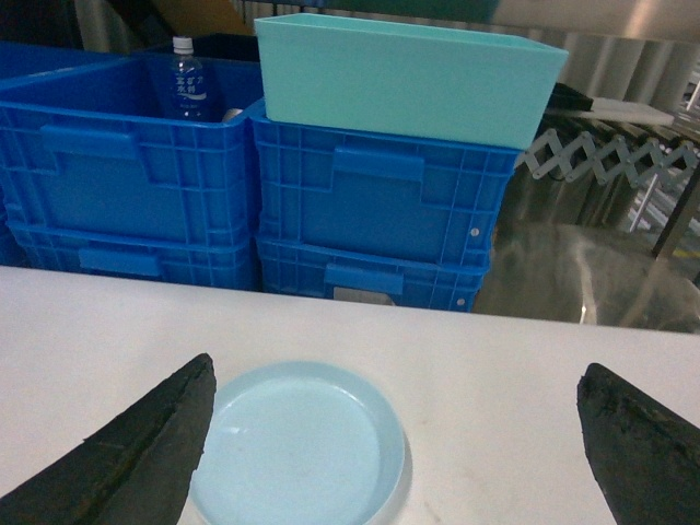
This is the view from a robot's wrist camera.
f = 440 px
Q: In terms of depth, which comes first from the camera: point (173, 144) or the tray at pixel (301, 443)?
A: The tray at pixel (301, 443)
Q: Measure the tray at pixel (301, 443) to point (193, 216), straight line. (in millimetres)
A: About 306 mm
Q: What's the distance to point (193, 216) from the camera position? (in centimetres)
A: About 53.5 cm
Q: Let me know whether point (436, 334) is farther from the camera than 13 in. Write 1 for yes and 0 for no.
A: 1
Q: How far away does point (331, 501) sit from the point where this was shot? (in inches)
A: About 13.6 in
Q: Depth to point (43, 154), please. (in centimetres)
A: About 50.8 cm
